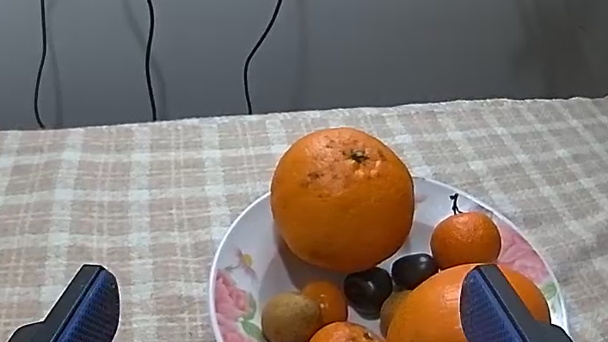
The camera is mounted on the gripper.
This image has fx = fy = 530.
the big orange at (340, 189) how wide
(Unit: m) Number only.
0.069
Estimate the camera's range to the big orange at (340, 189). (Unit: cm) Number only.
23.8
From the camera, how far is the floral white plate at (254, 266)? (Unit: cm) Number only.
25.6
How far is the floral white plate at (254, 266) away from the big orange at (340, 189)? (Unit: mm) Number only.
60
